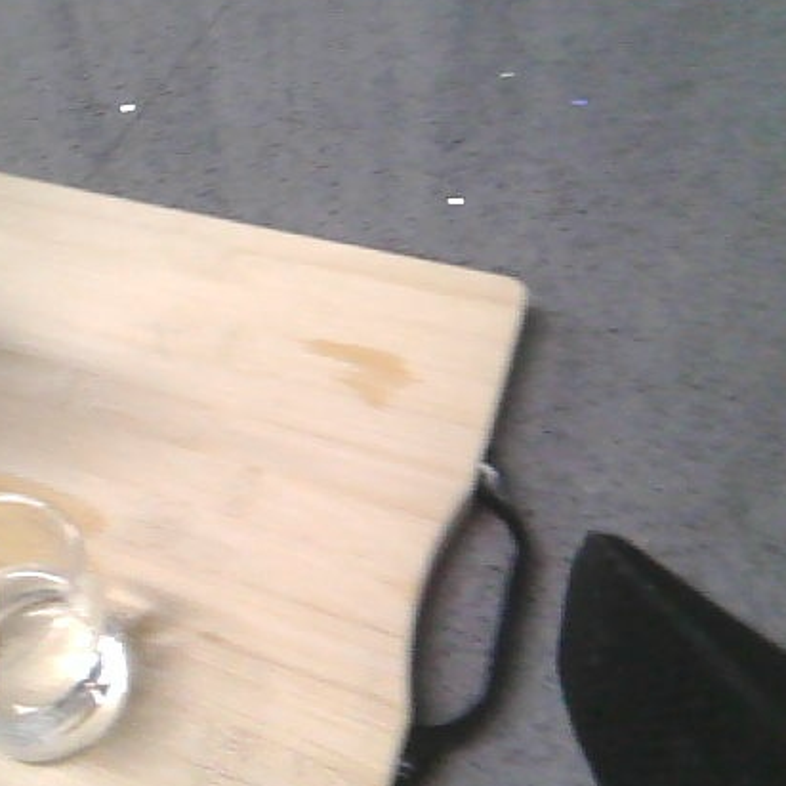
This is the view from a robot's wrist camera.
[request] Give a pixel on a black handle, and its distance along the optical axis in metres.
[reply] x=474, y=641, 0.28 m
